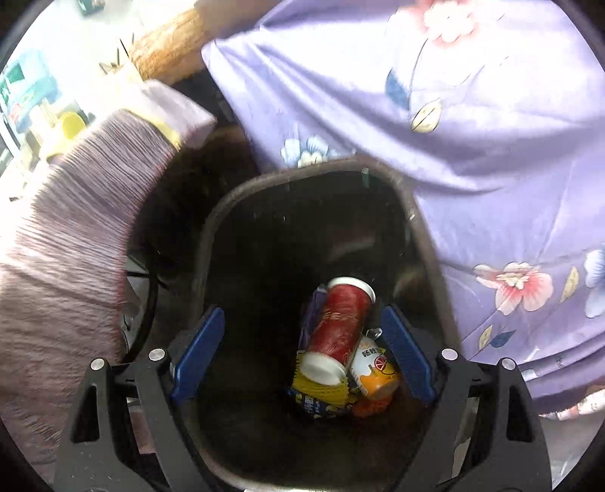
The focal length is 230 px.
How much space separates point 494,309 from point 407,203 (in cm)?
32.5

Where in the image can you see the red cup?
(340, 333)

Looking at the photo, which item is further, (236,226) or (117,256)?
(236,226)

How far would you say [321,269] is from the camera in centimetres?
41.2

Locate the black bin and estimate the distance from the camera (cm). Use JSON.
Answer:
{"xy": [212, 242], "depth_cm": 22.8}

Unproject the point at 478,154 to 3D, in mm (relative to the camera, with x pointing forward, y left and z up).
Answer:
(198, -205, 106)

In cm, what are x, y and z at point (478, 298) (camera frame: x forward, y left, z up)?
(33.2, -32.2, -9.8)

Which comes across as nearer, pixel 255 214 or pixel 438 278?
pixel 438 278

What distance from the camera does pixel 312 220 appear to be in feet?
1.009

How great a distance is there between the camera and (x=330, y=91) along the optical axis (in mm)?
290

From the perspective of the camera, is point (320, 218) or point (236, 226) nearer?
point (236, 226)

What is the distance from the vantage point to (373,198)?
0.247 metres

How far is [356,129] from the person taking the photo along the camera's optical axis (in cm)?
32.0

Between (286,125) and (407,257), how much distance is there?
13.46 inches

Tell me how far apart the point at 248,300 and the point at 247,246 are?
66 millimetres

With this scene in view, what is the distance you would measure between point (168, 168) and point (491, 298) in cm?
50.4

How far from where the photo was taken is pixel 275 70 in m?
0.308

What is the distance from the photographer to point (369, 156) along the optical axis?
0.338 metres

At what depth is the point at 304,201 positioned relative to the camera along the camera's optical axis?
0.920 feet
